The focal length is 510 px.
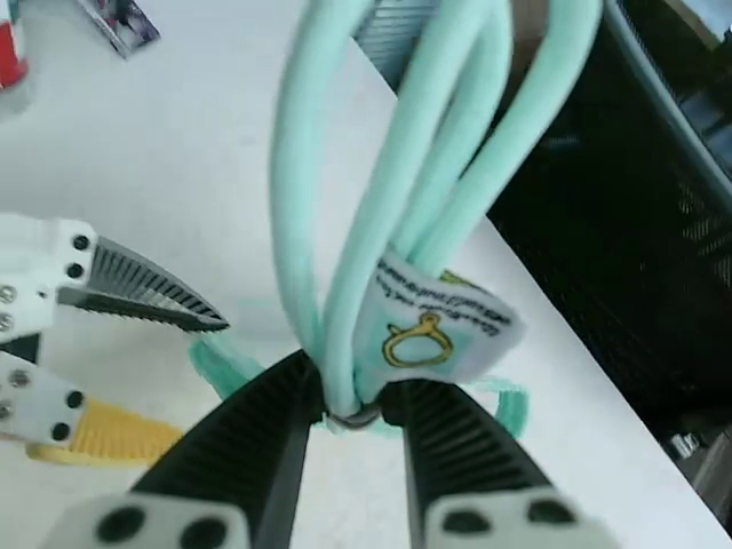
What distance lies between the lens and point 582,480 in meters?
0.462

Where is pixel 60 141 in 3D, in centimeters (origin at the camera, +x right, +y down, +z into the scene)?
(-24.3, -10.3, 39.7)

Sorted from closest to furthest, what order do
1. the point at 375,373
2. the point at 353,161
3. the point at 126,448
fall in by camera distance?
the point at 375,373 → the point at 126,448 → the point at 353,161

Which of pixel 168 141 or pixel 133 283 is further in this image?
pixel 168 141

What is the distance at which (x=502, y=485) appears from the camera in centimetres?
8.5

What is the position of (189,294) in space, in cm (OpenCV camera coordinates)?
(-7.8, 0.8, 21.5)

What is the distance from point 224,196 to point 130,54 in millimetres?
155

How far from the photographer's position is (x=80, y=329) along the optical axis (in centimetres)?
34.6

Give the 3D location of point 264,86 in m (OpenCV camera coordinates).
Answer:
(-0.112, -0.188, 0.517)

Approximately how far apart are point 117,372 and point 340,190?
0.252 m

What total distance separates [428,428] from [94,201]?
372 mm

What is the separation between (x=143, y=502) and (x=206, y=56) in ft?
1.661

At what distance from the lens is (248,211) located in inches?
17.48

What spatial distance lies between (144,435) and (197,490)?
0.423 feet

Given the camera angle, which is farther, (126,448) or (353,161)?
(353,161)

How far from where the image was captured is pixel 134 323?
1.191 feet

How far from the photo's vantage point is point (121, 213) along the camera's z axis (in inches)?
15.51

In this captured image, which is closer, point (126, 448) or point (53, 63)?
point (126, 448)

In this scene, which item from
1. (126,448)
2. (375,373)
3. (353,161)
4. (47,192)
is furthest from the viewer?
(353,161)

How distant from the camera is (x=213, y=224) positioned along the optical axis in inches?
16.66

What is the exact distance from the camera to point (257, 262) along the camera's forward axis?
0.425 m

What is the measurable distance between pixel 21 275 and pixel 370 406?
0.402ft

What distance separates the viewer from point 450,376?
11.8cm
